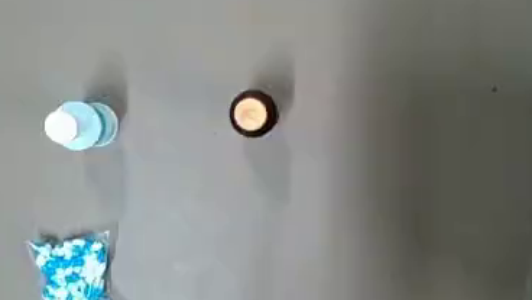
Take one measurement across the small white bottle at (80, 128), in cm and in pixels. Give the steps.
True span ≈ 4.6 cm
Edge pixels: (80, 102), (80, 150)
Span in the image = 150 - 102 = 48 px
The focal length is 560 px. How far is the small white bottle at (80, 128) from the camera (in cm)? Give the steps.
Depth = focal length * true span / span in the image = 560 * 4.6 / 48 = 53.7 cm
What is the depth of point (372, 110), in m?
0.598
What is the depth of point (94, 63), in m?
0.587
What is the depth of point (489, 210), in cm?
61.5
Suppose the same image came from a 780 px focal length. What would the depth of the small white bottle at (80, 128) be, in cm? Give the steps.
Depth = focal length * true span / span in the image = 780 * 4.6 / 48 = 74.7 cm
